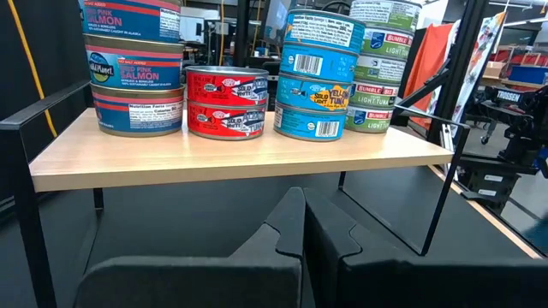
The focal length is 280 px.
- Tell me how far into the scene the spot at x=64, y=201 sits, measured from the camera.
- Looks like 38.3 centimeters.
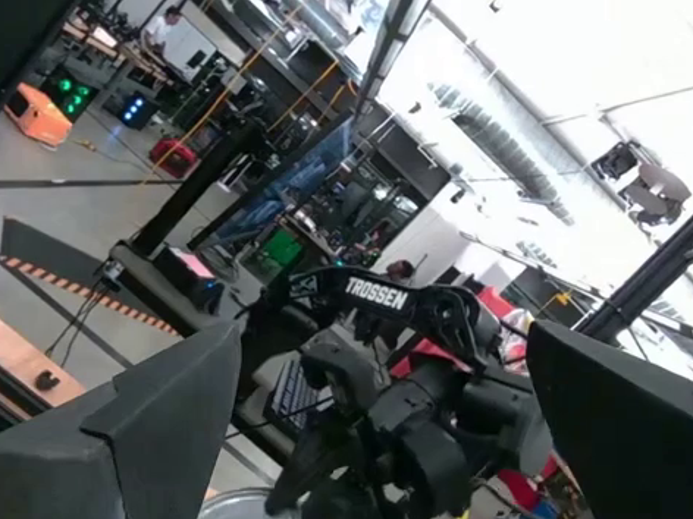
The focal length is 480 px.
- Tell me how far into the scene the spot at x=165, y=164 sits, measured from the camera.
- Looks like 513.4 centimeters.
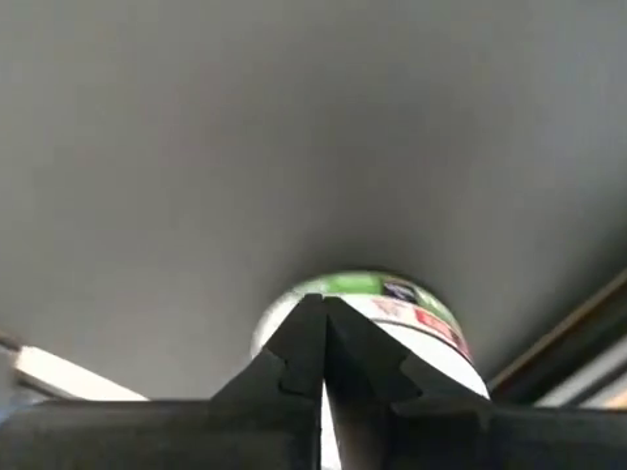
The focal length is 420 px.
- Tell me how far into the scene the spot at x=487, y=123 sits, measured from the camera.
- Looks like 12.9 centimeters.
